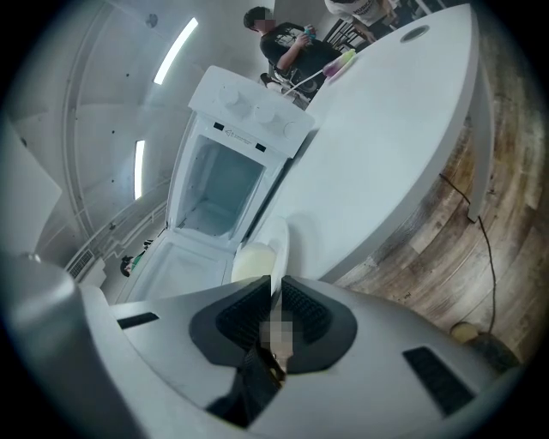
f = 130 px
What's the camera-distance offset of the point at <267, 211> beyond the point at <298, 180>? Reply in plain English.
My estimate is 3.9 inches.
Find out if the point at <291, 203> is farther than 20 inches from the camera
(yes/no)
no
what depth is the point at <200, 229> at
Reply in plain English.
Looks like 16.0 inches.
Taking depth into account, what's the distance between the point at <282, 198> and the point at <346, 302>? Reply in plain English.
8.9 inches or so.
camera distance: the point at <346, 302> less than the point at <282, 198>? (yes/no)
yes
